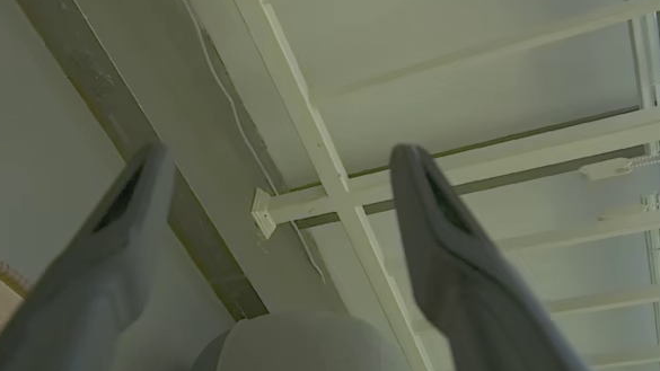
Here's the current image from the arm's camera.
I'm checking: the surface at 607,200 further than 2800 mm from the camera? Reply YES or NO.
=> NO
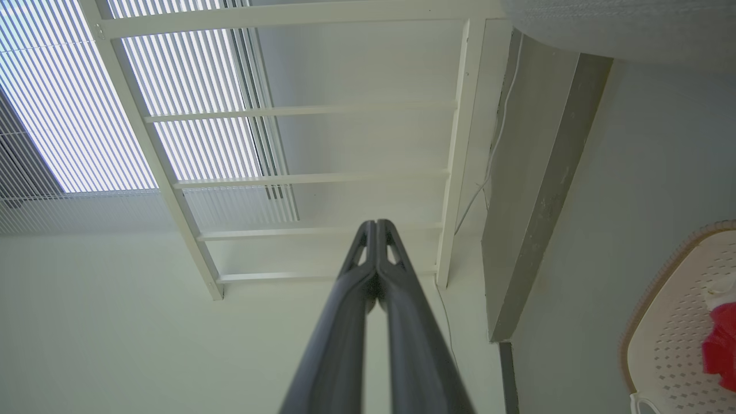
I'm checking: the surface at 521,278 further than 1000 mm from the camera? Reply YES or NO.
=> NO
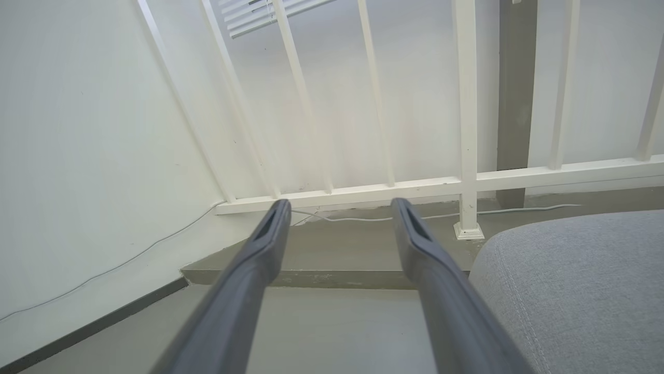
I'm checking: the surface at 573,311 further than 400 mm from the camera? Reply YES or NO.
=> NO
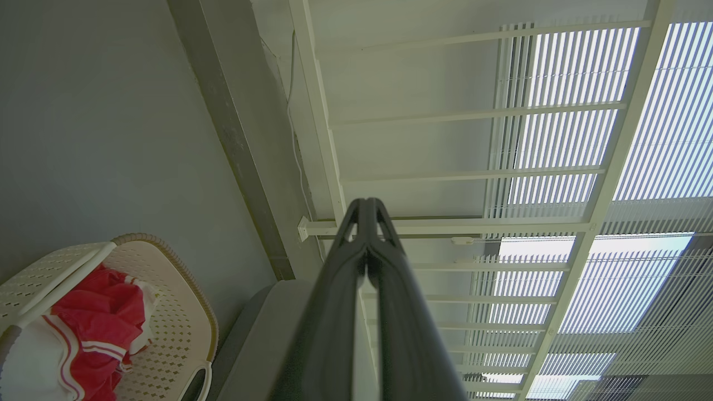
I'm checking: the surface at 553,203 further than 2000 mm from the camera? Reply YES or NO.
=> NO
